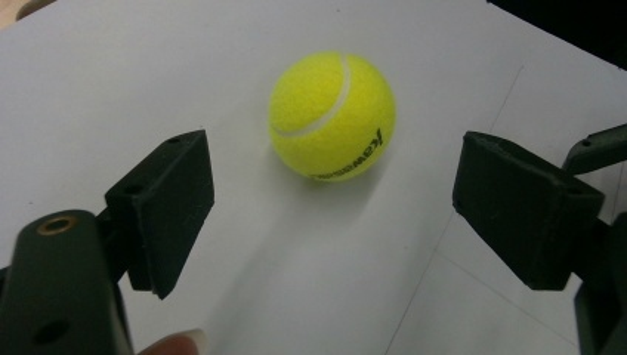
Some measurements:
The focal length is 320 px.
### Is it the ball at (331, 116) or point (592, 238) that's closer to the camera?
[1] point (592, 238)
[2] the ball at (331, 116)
1

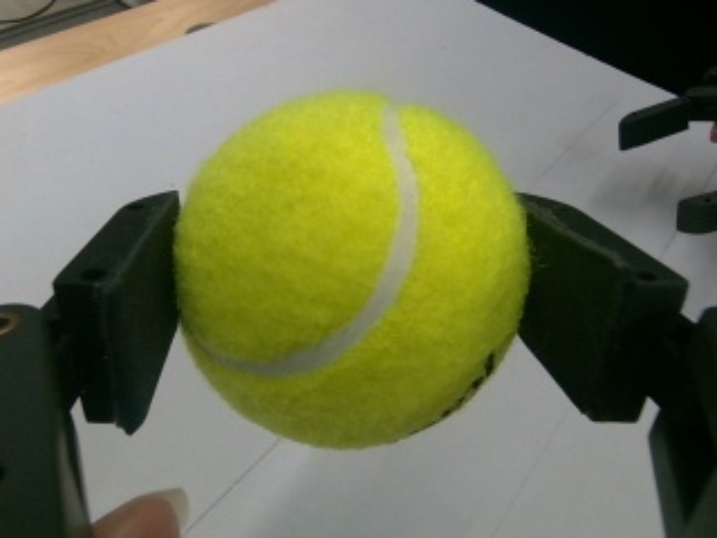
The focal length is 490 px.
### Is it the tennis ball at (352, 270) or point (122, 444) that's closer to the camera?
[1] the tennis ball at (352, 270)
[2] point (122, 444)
1

